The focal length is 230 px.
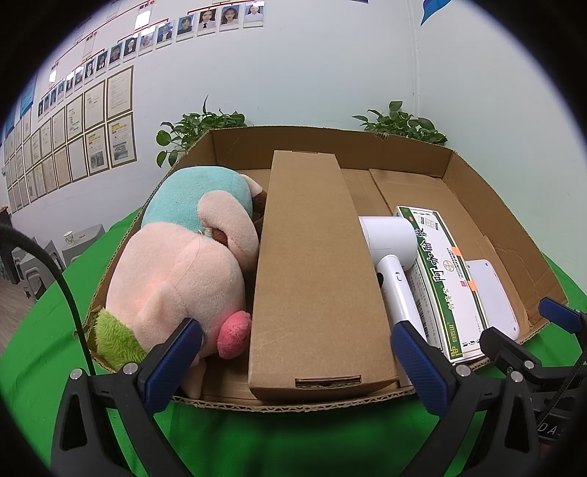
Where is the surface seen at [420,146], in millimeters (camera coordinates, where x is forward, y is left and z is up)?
(315, -220, 181)

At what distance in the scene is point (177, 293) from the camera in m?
0.102

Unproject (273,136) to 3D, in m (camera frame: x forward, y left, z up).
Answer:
(0.309, 0.031, 0.172)

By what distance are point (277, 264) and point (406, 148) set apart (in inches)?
12.84

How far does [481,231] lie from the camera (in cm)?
25.6

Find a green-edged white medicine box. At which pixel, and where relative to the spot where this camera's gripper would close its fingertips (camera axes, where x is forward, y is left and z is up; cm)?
(437, 272), offset (4.7, -13.3, 1.5)

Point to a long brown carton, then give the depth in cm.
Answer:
[316,272], 14.1 cm

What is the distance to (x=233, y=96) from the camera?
1002mm

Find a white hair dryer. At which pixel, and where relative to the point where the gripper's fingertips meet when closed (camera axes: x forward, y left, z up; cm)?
[393, 264], offset (5.5, -8.8, 2.2)

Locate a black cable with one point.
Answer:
[62,279]

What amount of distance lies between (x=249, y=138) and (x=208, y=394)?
328mm

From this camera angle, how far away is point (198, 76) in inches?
36.14

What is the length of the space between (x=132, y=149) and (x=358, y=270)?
1.563 meters

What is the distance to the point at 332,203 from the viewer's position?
19.5 centimetres

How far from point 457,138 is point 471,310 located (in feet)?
2.996

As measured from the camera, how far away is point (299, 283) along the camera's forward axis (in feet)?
0.442

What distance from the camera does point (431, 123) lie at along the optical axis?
79.1 cm

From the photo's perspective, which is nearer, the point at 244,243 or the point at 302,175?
the point at 244,243

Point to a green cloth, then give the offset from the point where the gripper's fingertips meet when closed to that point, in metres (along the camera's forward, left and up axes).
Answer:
(257,437), offset (-0.019, 0.024, -0.091)

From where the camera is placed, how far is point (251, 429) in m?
0.116

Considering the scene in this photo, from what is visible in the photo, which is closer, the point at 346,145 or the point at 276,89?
the point at 346,145

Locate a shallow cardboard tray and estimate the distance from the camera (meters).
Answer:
(473, 176), 0.264 meters

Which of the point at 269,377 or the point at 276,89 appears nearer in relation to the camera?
the point at 269,377
